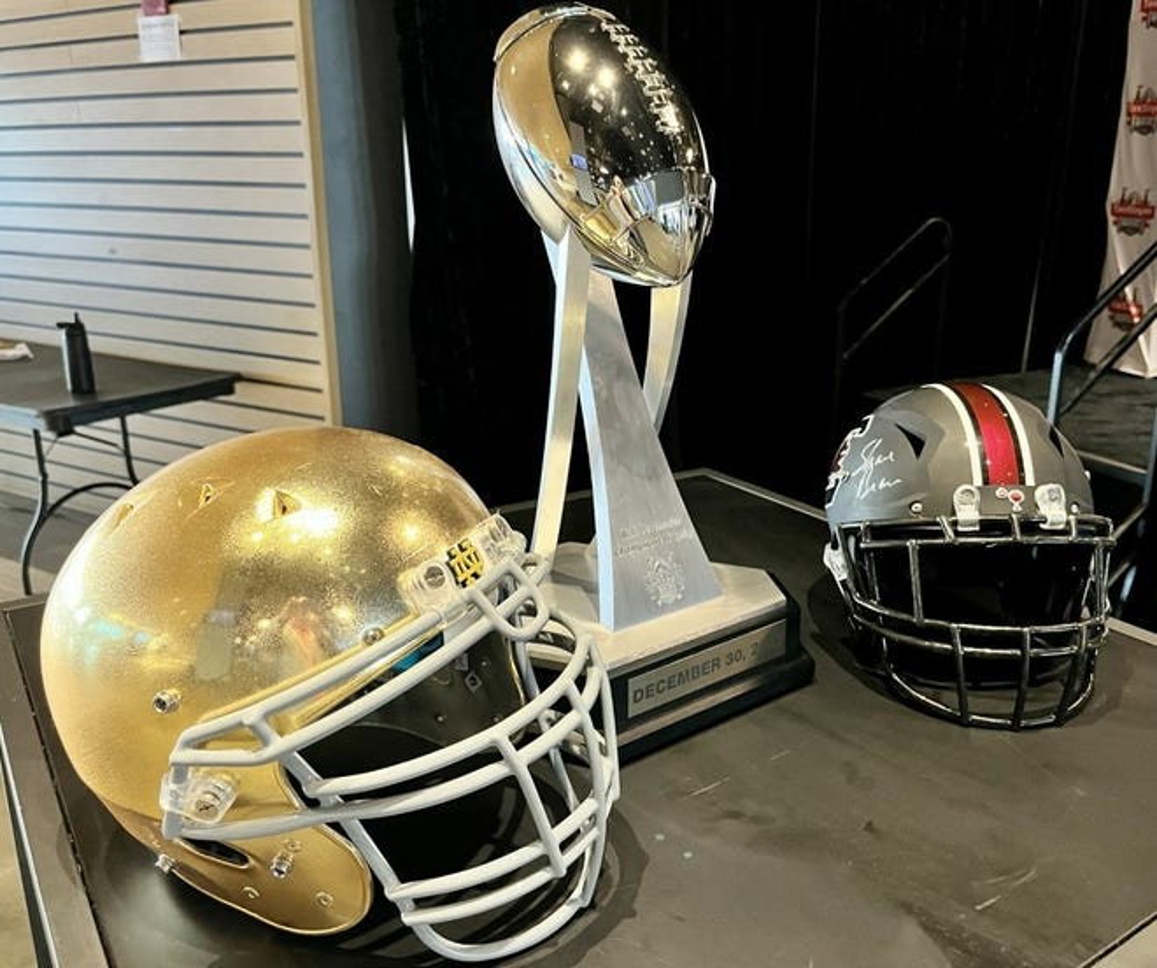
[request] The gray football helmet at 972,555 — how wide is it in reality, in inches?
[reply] 7.9
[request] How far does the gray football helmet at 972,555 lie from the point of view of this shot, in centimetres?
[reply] 123.7
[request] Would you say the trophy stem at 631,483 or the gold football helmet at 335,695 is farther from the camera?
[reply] trophy stem
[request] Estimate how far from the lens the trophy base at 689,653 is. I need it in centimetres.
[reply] 109.4
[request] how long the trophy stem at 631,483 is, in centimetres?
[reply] 25.2
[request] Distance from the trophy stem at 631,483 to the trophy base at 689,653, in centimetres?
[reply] 13.0
